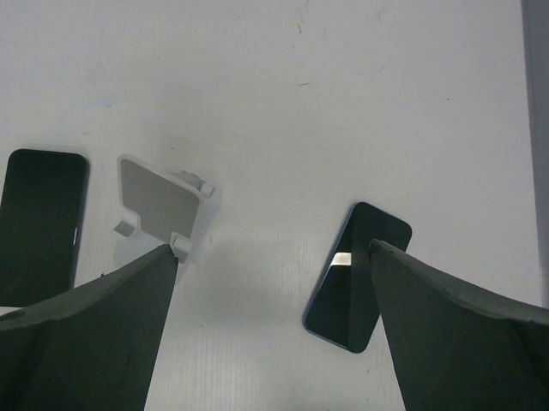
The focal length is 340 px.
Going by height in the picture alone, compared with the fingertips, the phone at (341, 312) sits lower.
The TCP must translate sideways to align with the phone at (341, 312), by 68 mm right.
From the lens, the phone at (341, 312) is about 336 mm away.
